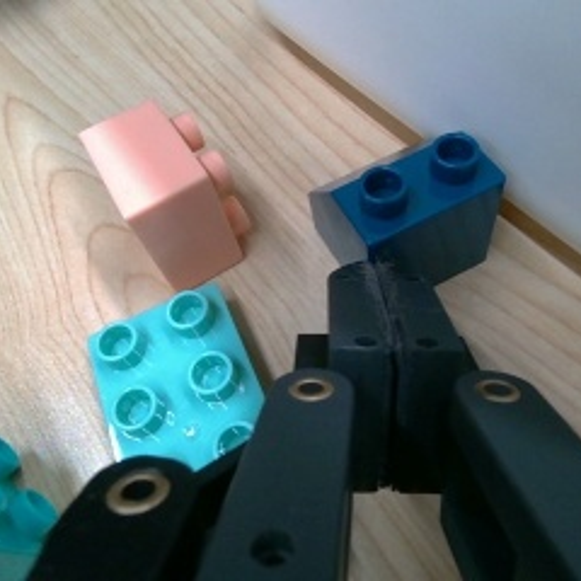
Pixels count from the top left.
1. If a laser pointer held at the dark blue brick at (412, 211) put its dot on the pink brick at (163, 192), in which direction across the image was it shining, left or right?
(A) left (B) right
A
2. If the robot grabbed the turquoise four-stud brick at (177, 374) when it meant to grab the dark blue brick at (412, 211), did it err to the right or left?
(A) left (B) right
A
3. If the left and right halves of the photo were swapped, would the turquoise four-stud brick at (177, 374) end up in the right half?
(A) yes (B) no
A
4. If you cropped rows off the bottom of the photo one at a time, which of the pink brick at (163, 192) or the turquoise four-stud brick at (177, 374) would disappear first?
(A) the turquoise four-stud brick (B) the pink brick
A
